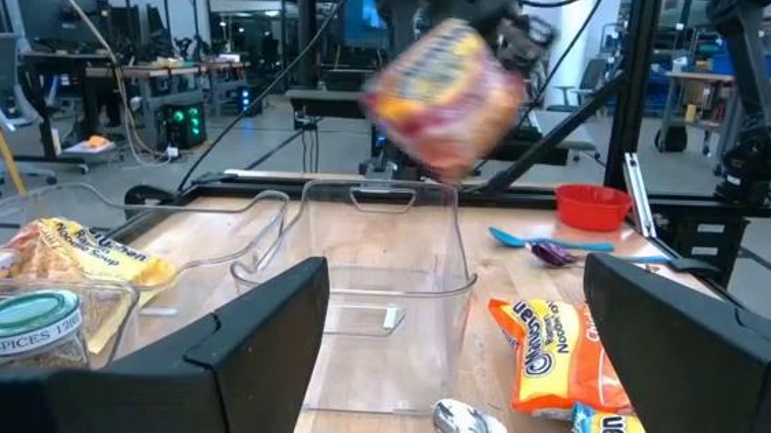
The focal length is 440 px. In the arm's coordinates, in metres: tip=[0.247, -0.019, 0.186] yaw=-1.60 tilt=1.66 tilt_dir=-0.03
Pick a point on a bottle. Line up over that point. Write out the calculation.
Bottle: at (28, 329)
Spot straight below the gripper: below the picture
Offset right in the picture ≈ -0.201 m
Offset up in the picture ≈ 0.095 m
Picture right, in the arm's axes = (cos(yaw), sin(yaw)) = (cos(-1.60), sin(-1.60)) = (-0.029, -1.000)
Picture up, in the arm's axes = (-sin(yaw), cos(yaw)) = (1.000, -0.029)
Move = offset right × picture right + offset up × picture up = -0.201 × (-0.029, -1.000) + 0.095 × (1.000, -0.029) = (0.101, 0.198) m
Target = tip + move = (0.247, -0.019) + (0.101, 0.198) = (0.348, 0.179) m
Distance to move = √(0.101² + 0.198²) = 0.222 m
Lined up already (within 0.02 m)? 0.222 ≥ 0.02, so no
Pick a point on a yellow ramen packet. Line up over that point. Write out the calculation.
Yellow ramen packet: at (55, 250)
Spot straight below the gripper: below the picture
Offset right in the picture ≈ -0.276 m
Offset up in the picture ≈ 0.206 m
Picture right, in the arm's axes = (cos(yaw), sin(yaw)) = (cos(-1.60), sin(-1.60)) = (-0.029, -1.000)
Picture up, in the arm's axes = (-sin(yaw), cos(yaw)) = (1.000, -0.029)
Move = offset right × picture right + offset up × picture up = -0.276 × (-0.029, -1.000) + 0.206 × (1.000, -0.029) = (0.214, 0.270) m
Target = tip + move = (0.247, -0.019) + (0.214, 0.270) = (0.461, 0.251) m
Distance to move = √(0.214² + 0.270²) = 0.345 m
Lined up already (within 0.02 m)? 0.345 ≥ 0.02, so no
